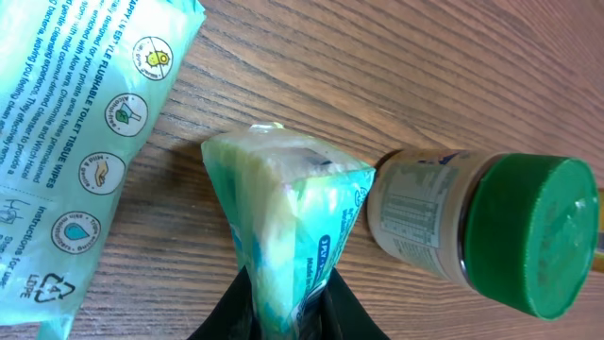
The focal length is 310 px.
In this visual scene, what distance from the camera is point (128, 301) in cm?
12.0

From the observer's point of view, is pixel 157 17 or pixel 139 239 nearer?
pixel 157 17

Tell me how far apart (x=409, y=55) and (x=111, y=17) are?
0.521 feet

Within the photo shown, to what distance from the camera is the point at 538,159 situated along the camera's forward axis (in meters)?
0.12

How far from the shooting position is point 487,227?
0.385 ft

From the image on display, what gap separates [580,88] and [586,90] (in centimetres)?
1.5

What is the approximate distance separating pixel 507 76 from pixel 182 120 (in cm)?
25.2

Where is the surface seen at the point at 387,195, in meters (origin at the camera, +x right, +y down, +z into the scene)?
(0.046, 0.014, 0.161)

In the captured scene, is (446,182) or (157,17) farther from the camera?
(446,182)

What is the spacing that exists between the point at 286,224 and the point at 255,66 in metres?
0.10

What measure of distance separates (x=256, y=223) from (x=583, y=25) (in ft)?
1.34

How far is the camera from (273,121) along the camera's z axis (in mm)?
145

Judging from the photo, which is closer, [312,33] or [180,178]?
[180,178]

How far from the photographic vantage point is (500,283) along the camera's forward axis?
0.12m

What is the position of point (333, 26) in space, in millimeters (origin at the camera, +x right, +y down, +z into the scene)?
(18, -73, 158)

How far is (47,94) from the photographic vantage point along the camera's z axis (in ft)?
0.28

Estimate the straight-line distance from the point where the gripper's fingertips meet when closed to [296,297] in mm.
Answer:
26

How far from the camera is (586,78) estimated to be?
12.61 inches

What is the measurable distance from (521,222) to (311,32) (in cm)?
12.2

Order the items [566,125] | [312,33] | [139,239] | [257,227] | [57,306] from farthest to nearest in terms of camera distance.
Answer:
[566,125], [312,33], [139,239], [57,306], [257,227]

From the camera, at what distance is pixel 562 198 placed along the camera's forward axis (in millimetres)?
117

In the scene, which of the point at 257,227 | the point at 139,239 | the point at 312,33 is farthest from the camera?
the point at 312,33

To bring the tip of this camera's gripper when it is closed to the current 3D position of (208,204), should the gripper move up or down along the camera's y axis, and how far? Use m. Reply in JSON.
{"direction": "up", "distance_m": 0.019}

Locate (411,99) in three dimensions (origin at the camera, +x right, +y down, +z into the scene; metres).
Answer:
(0.070, -0.043, 0.190)

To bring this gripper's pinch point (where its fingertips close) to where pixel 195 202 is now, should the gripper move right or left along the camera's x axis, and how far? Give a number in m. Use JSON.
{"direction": "left", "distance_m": 0.044}

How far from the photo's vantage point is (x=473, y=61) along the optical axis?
0.22 metres

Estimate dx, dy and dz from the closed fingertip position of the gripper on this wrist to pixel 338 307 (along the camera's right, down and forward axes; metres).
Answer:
(0.009, -0.005, -0.029)
